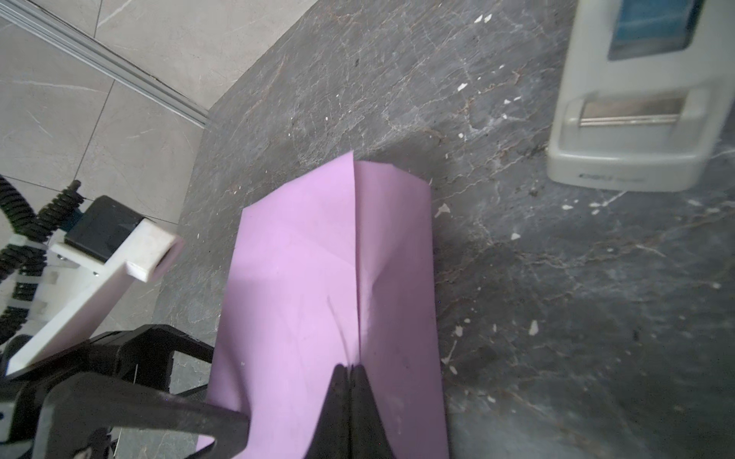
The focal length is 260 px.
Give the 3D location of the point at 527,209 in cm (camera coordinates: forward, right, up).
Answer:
(14.4, 9.8, 1.0)

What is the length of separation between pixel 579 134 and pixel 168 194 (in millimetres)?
768

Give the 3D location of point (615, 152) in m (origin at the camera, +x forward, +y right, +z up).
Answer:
(0.105, 0.107, 0.029)

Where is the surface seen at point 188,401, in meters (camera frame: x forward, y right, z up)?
(0.124, -0.079, -0.078)

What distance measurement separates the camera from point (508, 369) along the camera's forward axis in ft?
0.43

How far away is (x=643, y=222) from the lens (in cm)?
11.4

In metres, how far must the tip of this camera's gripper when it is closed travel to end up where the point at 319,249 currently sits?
0.06

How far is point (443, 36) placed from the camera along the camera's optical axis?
21.5 centimetres

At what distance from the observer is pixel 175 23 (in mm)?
487

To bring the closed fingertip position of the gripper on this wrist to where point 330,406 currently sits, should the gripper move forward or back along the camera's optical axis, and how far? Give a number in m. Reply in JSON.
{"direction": "back", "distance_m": 0.022}

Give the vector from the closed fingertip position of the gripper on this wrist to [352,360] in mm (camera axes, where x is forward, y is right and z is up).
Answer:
(8, 1, 2)

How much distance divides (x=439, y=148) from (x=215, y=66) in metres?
0.60

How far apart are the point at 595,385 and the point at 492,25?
21.7 cm

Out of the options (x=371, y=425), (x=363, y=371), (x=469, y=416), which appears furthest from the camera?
(x=469, y=416)

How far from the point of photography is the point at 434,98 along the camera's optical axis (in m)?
0.20

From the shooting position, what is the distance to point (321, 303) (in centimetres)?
11.9

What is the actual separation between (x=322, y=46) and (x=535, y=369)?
39.2cm

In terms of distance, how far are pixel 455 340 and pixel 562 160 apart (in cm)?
10.3

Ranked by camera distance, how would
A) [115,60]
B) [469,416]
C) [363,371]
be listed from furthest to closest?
[115,60] → [469,416] → [363,371]

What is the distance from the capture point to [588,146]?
0.357 ft

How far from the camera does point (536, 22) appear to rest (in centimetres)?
16.7

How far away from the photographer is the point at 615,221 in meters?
0.12

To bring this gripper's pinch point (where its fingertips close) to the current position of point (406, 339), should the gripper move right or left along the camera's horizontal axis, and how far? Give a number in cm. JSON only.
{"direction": "right", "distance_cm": 2.7}

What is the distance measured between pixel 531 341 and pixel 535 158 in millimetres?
94

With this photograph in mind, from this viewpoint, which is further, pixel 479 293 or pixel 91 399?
pixel 479 293

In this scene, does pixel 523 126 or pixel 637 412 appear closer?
pixel 637 412
